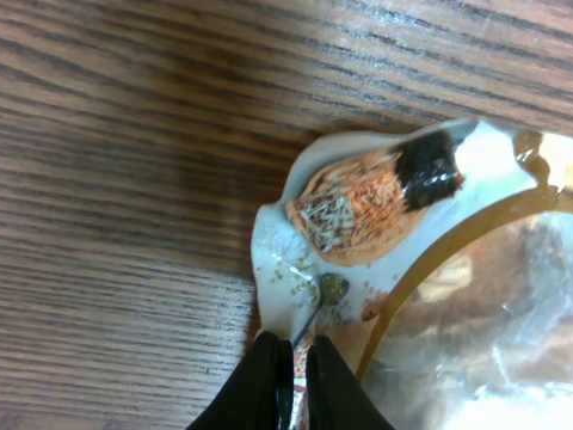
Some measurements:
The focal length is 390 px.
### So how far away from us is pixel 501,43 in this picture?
In camera coordinates, pixel 501,43 has a depth of 3.5 in.

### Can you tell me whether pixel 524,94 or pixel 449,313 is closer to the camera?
The nearer to the camera, of pixel 524,94 and pixel 449,313, is pixel 524,94.

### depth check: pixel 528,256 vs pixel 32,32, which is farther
For pixel 528,256 versus pixel 32,32, the deeper object is pixel 528,256.

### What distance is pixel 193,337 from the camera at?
From the viewpoint of this photo, pixel 193,337 is 4.5 in away.

